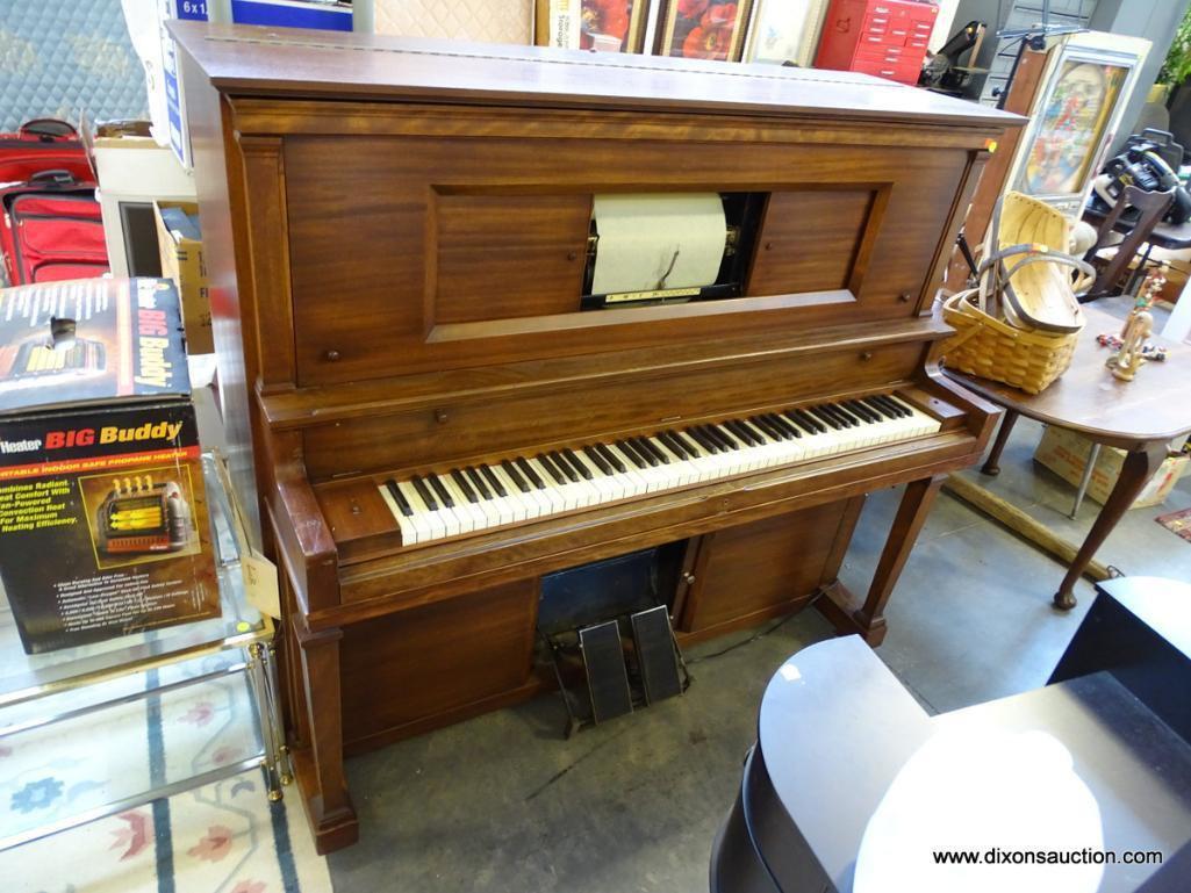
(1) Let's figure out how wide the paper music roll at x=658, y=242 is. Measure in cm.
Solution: Approximately 26 cm.
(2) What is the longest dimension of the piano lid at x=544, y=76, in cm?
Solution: close to 160 cm
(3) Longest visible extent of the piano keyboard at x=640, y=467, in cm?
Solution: 110 cm or so.
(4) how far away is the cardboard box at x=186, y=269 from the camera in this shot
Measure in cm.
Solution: Close to 241 cm.
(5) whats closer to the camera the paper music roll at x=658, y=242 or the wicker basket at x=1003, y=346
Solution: The paper music roll is the nearer one.
